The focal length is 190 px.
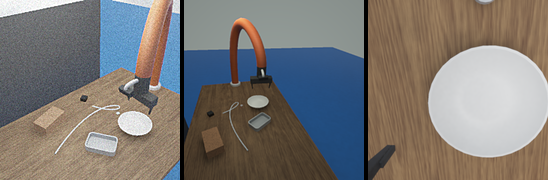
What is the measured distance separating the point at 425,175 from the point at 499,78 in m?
0.209

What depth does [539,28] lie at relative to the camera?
0.236 m

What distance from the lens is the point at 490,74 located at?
0.841 feet

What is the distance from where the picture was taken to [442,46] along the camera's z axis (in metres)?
0.254

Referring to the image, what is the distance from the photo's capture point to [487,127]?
28.1cm

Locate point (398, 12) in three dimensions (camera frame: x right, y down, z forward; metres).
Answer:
(-0.076, -0.099, 0.244)

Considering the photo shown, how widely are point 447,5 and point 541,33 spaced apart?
0.124m

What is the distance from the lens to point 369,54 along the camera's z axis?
0.266m

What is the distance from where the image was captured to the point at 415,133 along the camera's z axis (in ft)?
0.991

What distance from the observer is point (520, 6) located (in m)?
0.230

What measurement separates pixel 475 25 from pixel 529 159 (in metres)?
0.223

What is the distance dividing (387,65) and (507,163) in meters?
0.240

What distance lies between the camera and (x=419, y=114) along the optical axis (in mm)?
290

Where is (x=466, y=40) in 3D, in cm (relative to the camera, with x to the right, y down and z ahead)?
(1.2, -6.5, 24.8)

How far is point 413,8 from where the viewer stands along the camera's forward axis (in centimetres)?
24.1

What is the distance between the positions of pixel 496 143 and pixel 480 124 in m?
0.036

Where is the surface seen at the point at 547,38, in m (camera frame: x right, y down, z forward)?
(0.114, -0.066, 0.239)
